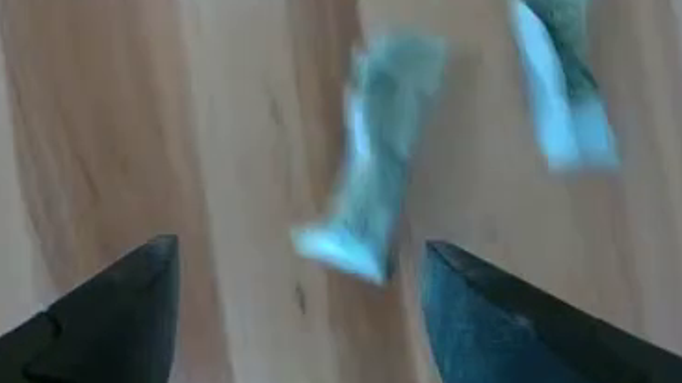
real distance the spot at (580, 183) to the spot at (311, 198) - 7 cm
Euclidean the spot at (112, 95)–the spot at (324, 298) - 7 cm
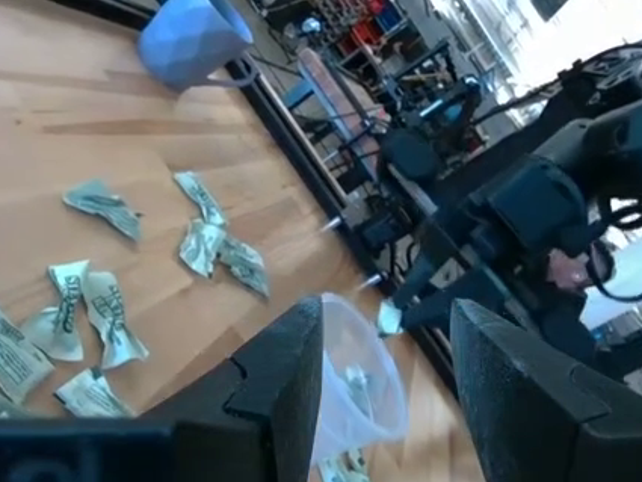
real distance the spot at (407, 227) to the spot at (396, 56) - 390 cm
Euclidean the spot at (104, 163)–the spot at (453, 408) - 58 cm
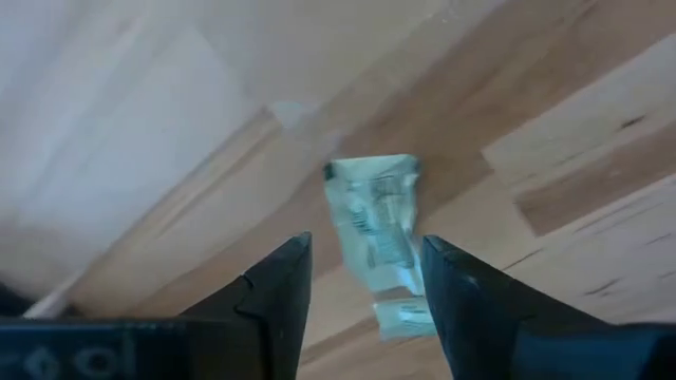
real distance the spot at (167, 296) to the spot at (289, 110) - 11 cm
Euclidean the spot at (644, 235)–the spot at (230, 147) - 15 cm
